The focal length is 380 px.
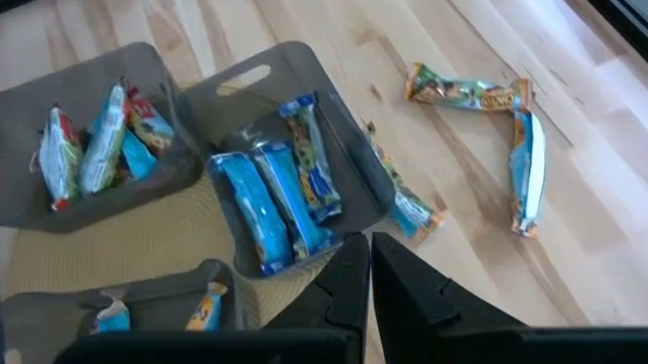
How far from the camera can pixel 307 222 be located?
0.344m

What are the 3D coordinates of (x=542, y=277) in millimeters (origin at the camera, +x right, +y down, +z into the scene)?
(197, 86, 332)

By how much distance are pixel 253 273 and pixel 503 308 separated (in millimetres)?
220

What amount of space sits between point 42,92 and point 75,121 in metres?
0.039

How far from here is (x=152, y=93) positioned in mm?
433

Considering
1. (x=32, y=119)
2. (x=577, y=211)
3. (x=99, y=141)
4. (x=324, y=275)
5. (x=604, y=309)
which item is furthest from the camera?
(x=32, y=119)

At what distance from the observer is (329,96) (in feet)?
1.196

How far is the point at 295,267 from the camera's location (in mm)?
341

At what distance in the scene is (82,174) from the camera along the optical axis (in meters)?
0.379

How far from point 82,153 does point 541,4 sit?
1.773ft

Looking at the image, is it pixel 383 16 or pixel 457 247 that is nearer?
pixel 457 247

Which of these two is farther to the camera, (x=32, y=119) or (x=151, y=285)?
(x=32, y=119)

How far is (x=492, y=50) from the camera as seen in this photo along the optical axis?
425 millimetres

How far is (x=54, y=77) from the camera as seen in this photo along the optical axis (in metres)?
0.391

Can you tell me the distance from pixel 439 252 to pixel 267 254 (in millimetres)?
159

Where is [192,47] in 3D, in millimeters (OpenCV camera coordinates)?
(-166, -170, 487)

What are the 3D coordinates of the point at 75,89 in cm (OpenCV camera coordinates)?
(-25.8, -9.6, 40.4)

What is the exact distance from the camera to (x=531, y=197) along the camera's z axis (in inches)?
13.05

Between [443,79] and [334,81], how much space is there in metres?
0.121

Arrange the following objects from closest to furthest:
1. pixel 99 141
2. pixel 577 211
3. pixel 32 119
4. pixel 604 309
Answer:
1. pixel 604 309
2. pixel 577 211
3. pixel 99 141
4. pixel 32 119

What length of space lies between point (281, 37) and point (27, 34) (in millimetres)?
359

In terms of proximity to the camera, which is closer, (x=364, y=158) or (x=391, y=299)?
(x=391, y=299)

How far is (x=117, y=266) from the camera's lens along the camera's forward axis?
392 mm
